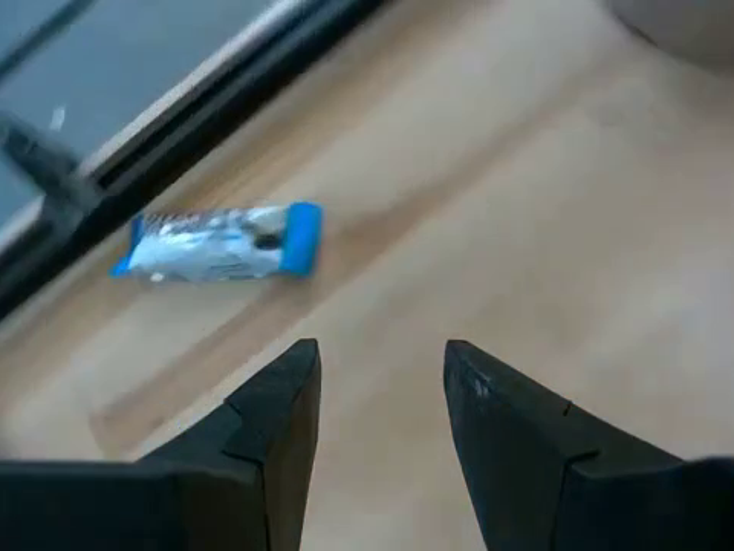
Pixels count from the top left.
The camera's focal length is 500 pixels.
The estimated depth of the spot at (x=572, y=279) from the camera is 20 cm.
The distance between the lens and the spot at (x=459, y=525) is 19 cm.
The camera is separated from the spot at (x=600, y=348) by 19 cm.
A straight line from the spot at (x=156, y=389) to the spot at (x=600, y=348) would be 19 cm long.
In camera coordinates, the spot at (x=156, y=389) has a depth of 22 cm.
Seen from the camera, the spot at (x=439, y=446) lies at a depth of 20 cm.
